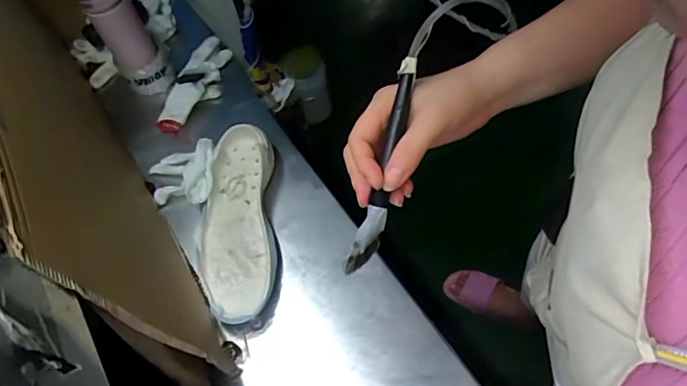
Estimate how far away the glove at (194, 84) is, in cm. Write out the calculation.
Opposite edges: (220, 41), (161, 131)
Actual size ≈ 17.4 cm
Size in pixels = √((220 - 161)² + (131 - 41)²) = 108 px
Focal length ≈ 500 px
Depth = focal length · actual size / size in pixels = 500 · 17.4 / 108 = 80.6 cm
